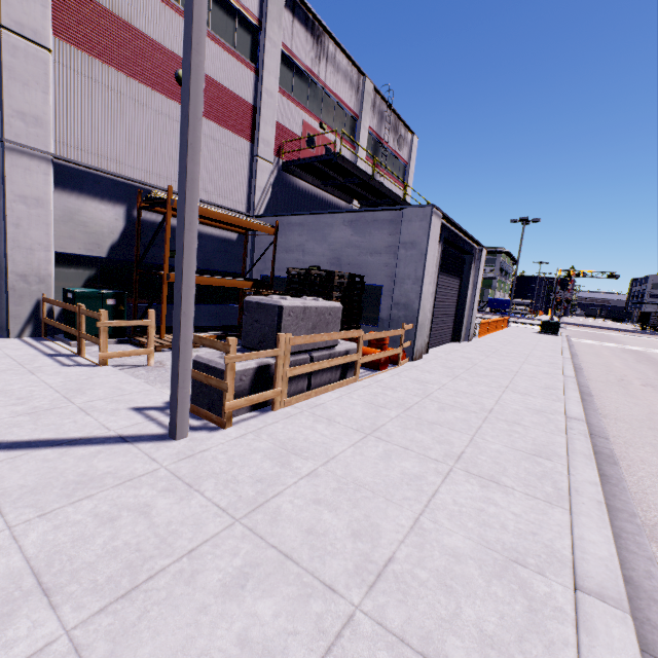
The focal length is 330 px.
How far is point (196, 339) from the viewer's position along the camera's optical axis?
195 inches

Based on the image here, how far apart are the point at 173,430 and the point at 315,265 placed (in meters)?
9.48

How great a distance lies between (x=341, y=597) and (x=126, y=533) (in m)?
1.80

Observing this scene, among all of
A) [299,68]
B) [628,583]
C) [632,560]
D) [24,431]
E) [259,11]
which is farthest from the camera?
[299,68]

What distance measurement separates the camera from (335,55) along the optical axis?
17625mm

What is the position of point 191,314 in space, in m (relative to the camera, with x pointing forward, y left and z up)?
(4.15, 1.73, 0.19)

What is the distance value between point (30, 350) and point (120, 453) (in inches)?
241

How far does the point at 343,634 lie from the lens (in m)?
2.07

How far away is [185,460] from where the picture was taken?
384 cm

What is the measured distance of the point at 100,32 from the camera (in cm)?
936

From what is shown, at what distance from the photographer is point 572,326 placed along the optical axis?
48281 mm

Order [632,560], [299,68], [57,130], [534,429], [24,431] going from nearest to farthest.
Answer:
[632,560] → [24,431] → [534,429] → [57,130] → [299,68]

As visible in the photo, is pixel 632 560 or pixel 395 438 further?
pixel 395 438

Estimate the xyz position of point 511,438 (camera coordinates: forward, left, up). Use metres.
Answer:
(5.37, -2.98, -1.79)

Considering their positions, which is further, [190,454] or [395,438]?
[395,438]

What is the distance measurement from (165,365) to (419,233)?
8.21 meters

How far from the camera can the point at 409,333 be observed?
10664mm

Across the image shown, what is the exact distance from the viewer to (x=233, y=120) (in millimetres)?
13266

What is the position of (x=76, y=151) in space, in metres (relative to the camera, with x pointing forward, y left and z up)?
(9.34, 7.16, 5.03)

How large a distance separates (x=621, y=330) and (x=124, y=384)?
196 ft

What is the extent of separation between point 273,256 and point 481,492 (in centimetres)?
1155

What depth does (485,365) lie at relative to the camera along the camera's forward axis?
1131cm

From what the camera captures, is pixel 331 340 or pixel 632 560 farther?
pixel 331 340
